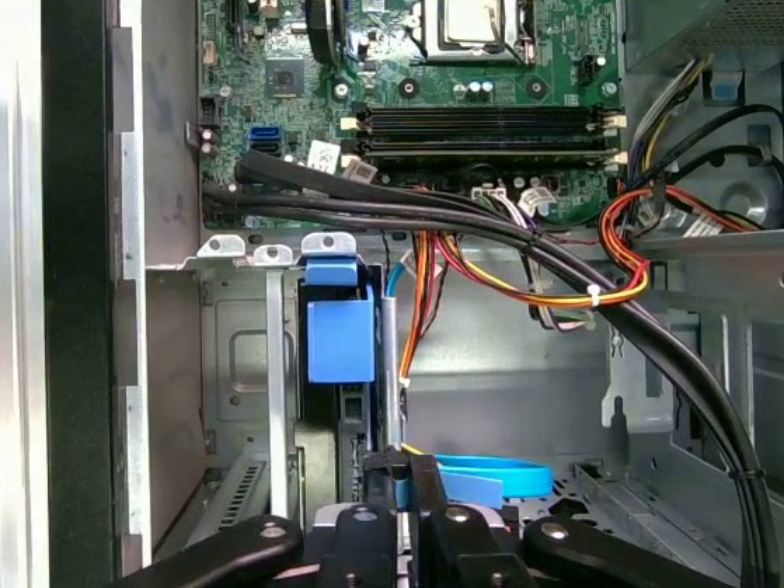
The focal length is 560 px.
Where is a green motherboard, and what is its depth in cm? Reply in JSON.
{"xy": [262, 82], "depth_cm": 31.7}
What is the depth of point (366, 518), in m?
0.11
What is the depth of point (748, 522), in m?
0.20
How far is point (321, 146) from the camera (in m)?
0.25
